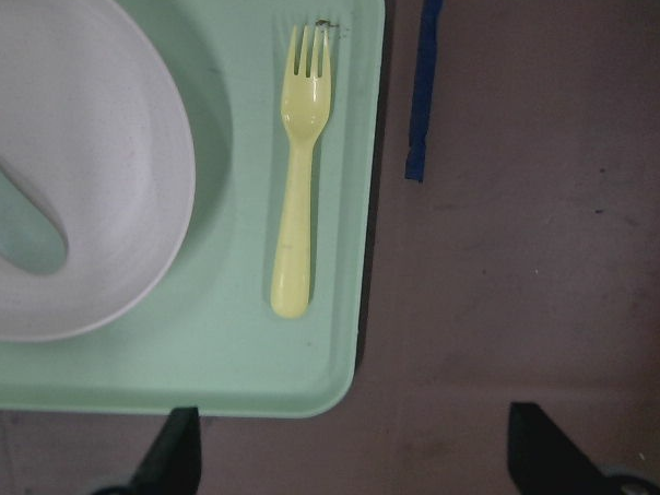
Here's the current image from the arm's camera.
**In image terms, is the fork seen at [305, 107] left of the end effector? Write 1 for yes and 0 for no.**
1

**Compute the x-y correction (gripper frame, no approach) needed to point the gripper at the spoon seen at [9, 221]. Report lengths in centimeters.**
18.0 cm to the left; 5.4 cm up.

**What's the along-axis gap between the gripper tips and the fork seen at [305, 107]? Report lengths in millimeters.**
113 mm.

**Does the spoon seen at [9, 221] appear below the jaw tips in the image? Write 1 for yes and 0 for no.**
0.

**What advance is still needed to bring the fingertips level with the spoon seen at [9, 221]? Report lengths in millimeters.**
124 mm.

